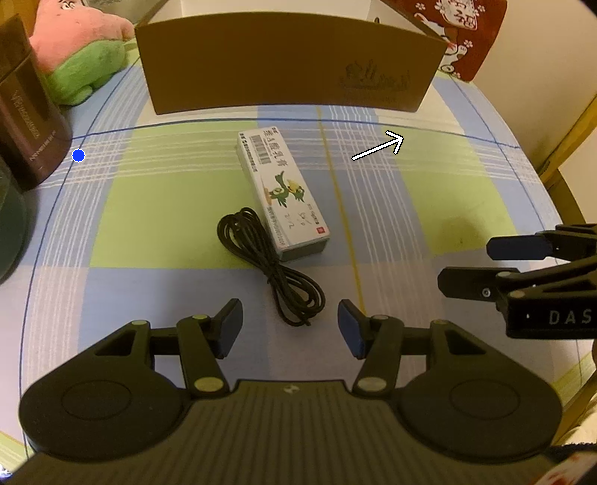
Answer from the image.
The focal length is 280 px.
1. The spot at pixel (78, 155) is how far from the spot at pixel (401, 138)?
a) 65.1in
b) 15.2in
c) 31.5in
b
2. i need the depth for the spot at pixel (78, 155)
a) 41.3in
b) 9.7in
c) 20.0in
b
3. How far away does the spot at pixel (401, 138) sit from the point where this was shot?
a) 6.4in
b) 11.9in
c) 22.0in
b
